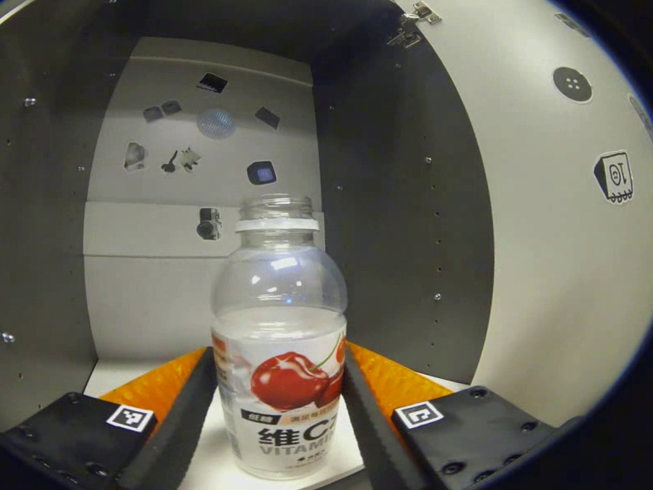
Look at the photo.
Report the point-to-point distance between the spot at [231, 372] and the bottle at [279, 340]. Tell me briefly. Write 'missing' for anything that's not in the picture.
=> Straight line: 3.0 centimetres.
